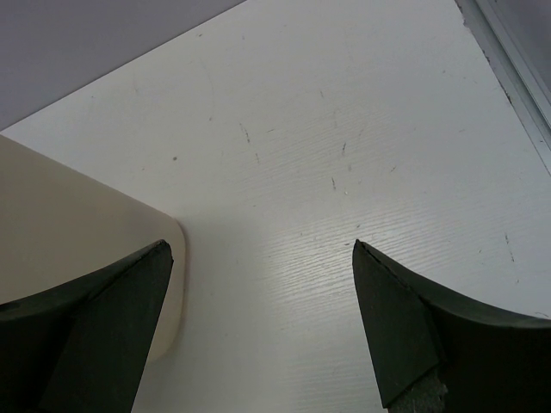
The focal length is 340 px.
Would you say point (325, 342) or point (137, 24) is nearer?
point (325, 342)

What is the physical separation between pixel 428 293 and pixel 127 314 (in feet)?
0.293

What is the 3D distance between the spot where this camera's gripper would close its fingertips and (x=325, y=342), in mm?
220

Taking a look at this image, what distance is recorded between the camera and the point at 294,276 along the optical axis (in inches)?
14.16

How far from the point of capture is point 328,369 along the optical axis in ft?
1.059

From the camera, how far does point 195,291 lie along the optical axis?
0.400 metres

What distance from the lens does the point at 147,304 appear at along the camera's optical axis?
122 millimetres

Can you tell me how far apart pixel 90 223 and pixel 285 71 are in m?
0.299

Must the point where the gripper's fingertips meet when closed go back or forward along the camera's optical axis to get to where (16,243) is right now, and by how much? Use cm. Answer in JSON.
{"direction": "forward", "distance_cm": 7.4}

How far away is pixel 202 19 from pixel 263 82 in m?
0.171

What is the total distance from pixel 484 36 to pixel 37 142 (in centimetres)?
69.9

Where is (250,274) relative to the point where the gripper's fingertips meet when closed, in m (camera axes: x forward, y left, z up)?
(0.230, 0.023, -0.054)

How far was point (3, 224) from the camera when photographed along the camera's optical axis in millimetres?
217

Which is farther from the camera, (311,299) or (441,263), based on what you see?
(311,299)

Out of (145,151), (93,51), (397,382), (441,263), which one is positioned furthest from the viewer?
(93,51)

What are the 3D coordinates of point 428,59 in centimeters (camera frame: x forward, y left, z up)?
(37.0, -16.9, 16.8)

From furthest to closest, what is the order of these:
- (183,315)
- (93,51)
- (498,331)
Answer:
(93,51), (183,315), (498,331)

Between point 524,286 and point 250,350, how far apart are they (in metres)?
0.263

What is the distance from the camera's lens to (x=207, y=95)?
1.565ft

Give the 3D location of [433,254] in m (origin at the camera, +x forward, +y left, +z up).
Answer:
(0.316, -0.148, -0.040)

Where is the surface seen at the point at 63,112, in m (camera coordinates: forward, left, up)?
(0.594, 0.378, 0.177)

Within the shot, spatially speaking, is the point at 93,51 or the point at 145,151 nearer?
the point at 145,151

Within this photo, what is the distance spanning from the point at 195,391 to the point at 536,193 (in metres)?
0.391

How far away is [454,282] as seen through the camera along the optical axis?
304mm

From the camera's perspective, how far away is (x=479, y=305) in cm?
8.1

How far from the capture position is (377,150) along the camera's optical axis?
1.193 feet

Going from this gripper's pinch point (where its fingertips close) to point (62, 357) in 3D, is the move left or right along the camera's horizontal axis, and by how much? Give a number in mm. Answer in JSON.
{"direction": "left", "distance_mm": 41}
